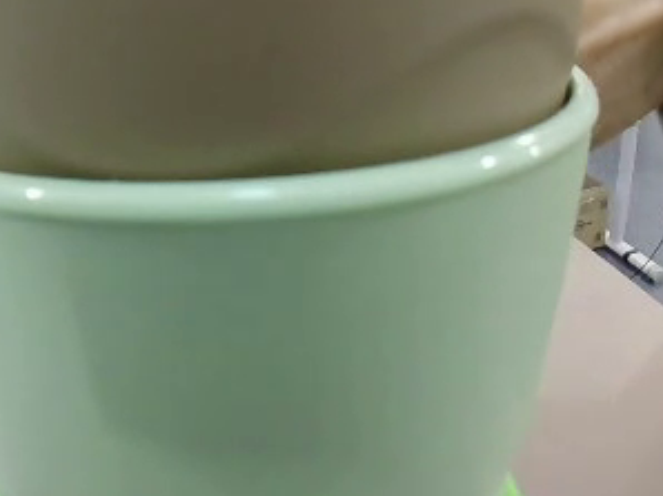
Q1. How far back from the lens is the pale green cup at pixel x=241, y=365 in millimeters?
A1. 65

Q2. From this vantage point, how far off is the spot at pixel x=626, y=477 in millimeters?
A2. 431

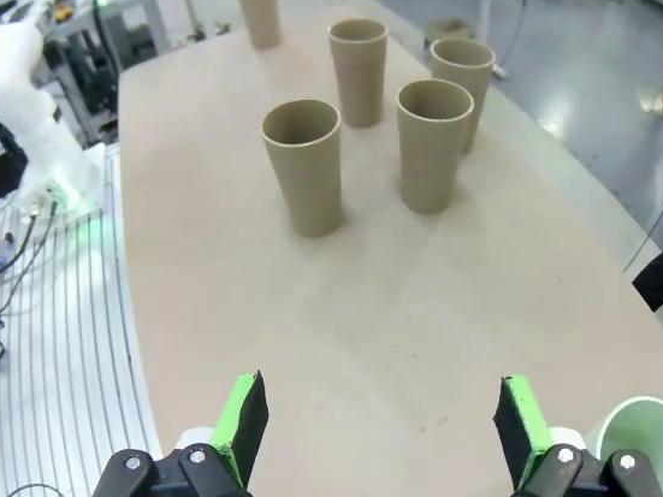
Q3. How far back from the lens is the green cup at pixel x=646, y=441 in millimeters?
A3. 265

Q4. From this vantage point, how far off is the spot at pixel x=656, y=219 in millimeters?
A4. 1594

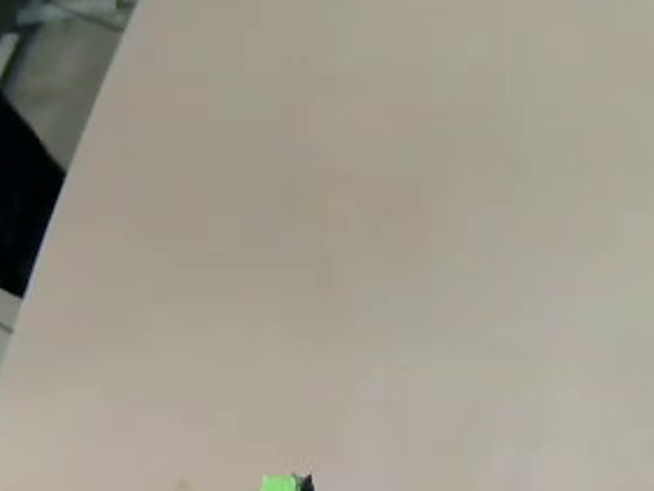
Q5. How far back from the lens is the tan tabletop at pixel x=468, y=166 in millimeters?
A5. 627

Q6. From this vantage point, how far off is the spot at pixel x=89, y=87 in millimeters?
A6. 2161

